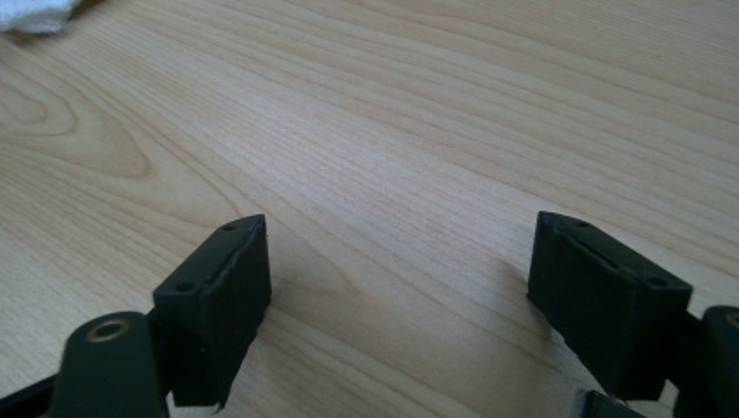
How far into the scene is the spot at pixel (656, 26), counting from the camera? I need it in centimetres.
Answer:
Around 16.2 cm.
Which is nearer to us in this shot, the spot at pixel (631, 96) or the spot at pixel (115, 291)?
Answer:
The spot at pixel (115, 291), I think.
Can you tell how far the spot at pixel (248, 396) is from the camera? I need it in centimetres.
Answer:
Roughly 9.1 cm.
